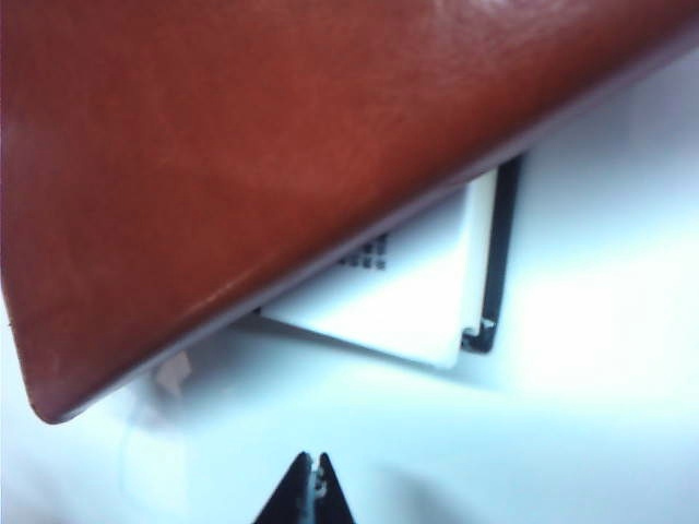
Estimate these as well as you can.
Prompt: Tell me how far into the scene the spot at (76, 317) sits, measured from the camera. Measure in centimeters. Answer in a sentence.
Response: From the lens, the spot at (76, 317) is about 13.5 cm away.

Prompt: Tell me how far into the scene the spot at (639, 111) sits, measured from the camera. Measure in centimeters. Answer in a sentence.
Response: From the lens, the spot at (639, 111) is about 9.2 cm away.

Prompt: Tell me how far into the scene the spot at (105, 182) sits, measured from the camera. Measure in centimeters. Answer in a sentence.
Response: From the lens, the spot at (105, 182) is about 11.9 cm away.

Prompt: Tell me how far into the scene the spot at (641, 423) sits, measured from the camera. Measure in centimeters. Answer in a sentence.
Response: From the lens, the spot at (641, 423) is about 9.5 cm away.

